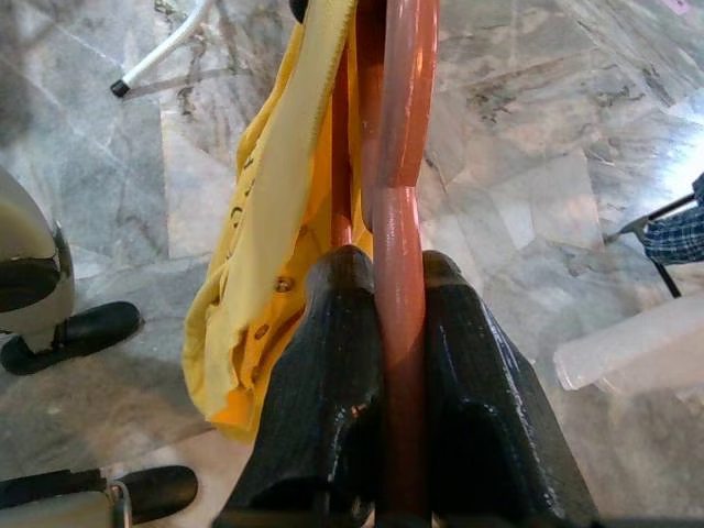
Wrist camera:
Q: Guess how far the surface at (671, 149) is from the lens. (in m)
A: The camera is 1.340 meters from the surface at (671, 149).
Q: I'd like to know which is nearer the camera: the surface at (120, 276) or the surface at (472, 183).
A: Should be the surface at (120, 276).
Q: Which lies at a shorter distance from the camera: the surface at (569, 59) or the surface at (356, 215)?
A: The surface at (356, 215) is closer to the camera.
Q: Length of the straight line joining the surface at (569, 59) and the surface at (472, 183) in m?
A: Roughly 0.686 meters in a straight line.
Q: What's the camera's distance to the surface at (145, 54) in m?
A: Close to 0.977 meters.
Q: What is the depth value of the surface at (384, 392) in m?
A: The depth is 0.064 meters.
